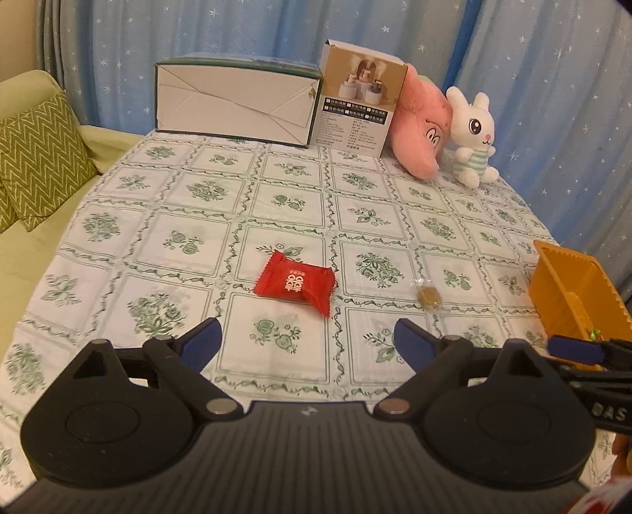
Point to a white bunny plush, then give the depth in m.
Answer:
(472, 138), 0.450 m

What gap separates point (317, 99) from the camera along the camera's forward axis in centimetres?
42.5

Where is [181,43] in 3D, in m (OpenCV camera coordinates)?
(-0.379, -0.618, 0.663)

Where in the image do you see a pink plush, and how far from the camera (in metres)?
[421, 131], 0.467 metres

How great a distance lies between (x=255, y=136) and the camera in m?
0.455

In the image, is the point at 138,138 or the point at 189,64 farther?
the point at 138,138

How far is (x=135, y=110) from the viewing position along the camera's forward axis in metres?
0.852

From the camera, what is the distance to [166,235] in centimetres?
27.5

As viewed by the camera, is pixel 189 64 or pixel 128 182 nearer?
pixel 128 182

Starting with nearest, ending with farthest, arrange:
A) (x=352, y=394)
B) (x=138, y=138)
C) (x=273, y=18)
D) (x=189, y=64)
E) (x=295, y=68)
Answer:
(x=352, y=394), (x=189, y=64), (x=295, y=68), (x=273, y=18), (x=138, y=138)

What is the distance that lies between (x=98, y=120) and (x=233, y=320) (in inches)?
46.53

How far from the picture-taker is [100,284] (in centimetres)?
21.6

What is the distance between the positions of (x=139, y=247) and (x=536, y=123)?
0.962 meters

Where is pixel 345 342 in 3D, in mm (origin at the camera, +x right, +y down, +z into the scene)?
(30, 75, 232)

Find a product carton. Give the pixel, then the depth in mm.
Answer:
(362, 99), 436 mm

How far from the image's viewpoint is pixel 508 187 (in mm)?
586

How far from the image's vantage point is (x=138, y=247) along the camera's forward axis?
0.256 m

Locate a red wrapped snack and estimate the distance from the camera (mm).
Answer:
(295, 283), 239 mm

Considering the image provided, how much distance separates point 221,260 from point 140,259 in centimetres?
8.0

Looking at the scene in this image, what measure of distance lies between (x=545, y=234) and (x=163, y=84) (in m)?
0.752

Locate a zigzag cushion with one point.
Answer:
(36,158)

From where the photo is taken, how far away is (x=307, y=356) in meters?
0.218
